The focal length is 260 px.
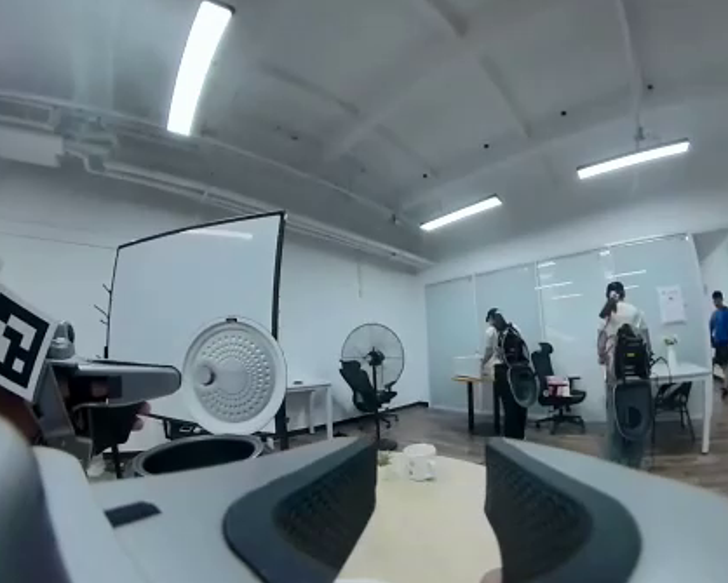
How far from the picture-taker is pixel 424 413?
400.4 centimetres

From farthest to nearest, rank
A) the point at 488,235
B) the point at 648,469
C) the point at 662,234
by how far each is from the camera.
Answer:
the point at 488,235 > the point at 662,234 > the point at 648,469

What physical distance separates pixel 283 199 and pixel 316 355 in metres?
2.20

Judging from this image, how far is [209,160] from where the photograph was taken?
121.83 inches

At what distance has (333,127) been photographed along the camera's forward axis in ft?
10.31

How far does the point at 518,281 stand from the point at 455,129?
236.0 centimetres

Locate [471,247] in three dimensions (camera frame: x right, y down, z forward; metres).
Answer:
(1.856, -0.802, 4.337)

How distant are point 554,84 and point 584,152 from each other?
1.15 metres

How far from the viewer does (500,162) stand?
9.785ft

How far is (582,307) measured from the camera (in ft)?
8.86

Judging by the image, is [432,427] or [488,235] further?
[488,235]

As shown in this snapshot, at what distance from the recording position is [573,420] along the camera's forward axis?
2.34 meters

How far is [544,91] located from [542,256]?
2.25 meters

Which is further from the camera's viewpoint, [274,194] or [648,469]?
[274,194]

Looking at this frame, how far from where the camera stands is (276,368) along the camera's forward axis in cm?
58.0

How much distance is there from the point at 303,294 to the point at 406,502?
340.4 cm

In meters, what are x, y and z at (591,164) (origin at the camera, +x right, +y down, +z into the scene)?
(2.179, -1.371, 1.878)

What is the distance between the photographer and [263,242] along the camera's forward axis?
109.7 centimetres

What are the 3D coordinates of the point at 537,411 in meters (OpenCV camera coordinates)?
(2.344, 1.687, 2.874)

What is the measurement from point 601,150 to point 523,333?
2856 millimetres

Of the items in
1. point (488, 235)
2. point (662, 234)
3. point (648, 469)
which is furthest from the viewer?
point (488, 235)

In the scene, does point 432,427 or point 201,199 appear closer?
point 201,199

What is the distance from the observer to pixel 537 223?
11.175 feet
